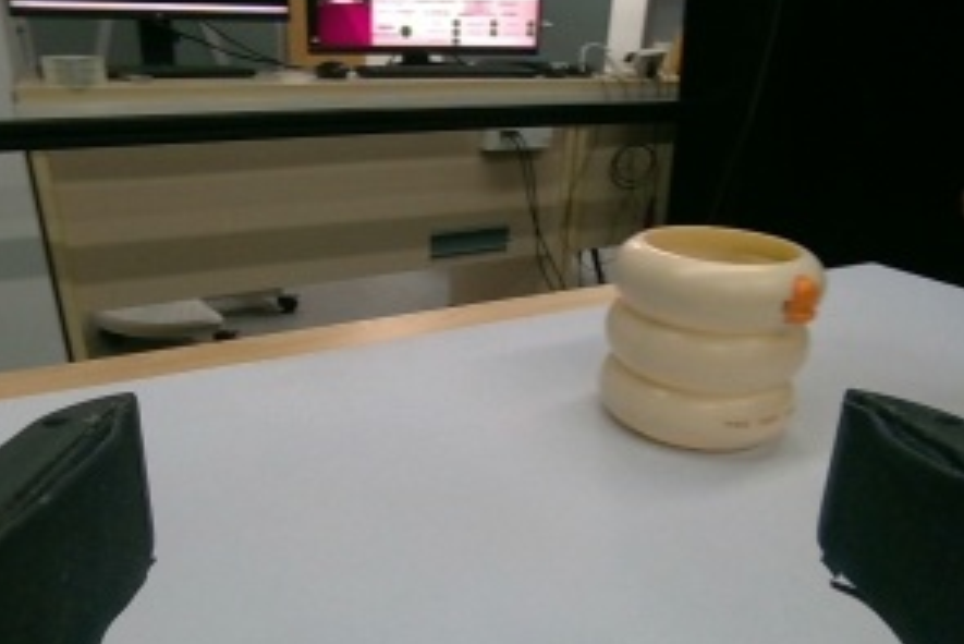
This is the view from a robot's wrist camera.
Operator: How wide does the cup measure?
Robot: About 96 mm
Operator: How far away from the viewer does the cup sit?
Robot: About 343 mm
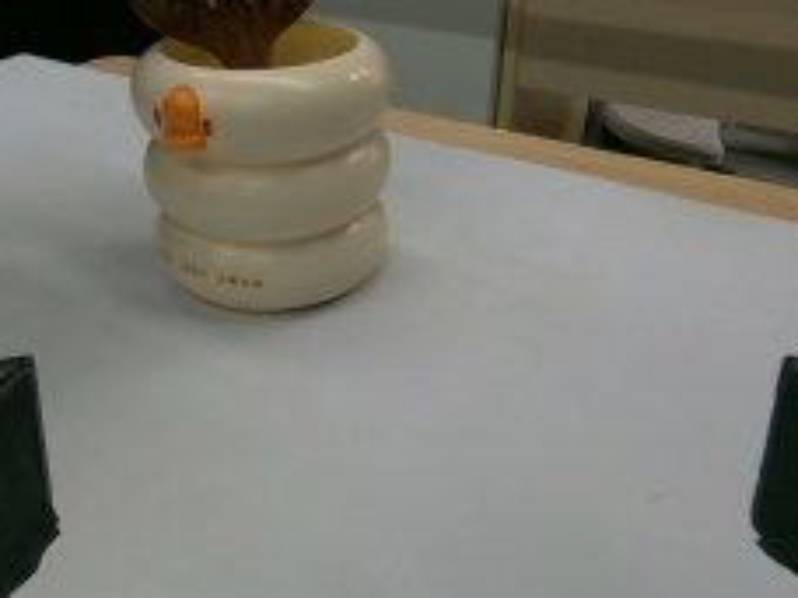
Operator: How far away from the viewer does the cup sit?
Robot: About 284 mm
